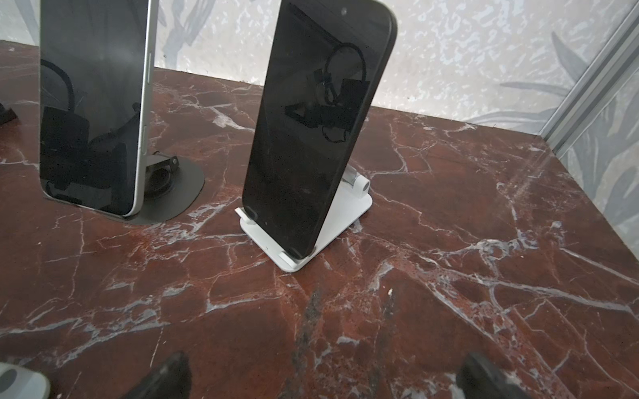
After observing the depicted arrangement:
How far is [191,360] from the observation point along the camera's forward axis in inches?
6.16

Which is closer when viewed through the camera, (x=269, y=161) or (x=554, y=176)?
(x=269, y=161)

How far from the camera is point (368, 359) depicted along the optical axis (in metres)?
0.168

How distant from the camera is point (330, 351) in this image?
0.169 metres

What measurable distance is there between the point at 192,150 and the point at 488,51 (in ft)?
1.314

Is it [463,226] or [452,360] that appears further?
[463,226]

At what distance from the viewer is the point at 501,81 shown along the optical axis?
1.309 feet

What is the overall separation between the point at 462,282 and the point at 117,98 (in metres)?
0.272

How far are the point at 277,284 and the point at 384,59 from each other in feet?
0.488

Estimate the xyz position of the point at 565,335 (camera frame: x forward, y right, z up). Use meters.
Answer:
(0.194, 0.180, -0.094)

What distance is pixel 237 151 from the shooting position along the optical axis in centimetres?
29.2

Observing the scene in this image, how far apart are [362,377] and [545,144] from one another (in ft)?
1.342

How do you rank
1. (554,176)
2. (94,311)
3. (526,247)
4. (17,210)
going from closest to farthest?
(94,311), (17,210), (526,247), (554,176)

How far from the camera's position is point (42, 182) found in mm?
187

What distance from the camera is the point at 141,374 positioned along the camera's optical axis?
5.88 inches

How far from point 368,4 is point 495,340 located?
0.691ft

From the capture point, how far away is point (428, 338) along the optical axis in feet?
0.594

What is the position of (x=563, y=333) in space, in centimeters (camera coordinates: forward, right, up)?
(19.5, 18.0, -9.2)

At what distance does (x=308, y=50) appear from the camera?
15.0 centimetres

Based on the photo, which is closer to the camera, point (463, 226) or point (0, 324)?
point (0, 324)

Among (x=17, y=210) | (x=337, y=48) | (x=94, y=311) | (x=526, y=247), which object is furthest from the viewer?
(x=526, y=247)

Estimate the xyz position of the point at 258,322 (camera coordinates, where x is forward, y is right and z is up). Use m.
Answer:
(0.175, -0.040, -0.075)

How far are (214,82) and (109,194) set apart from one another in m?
0.256
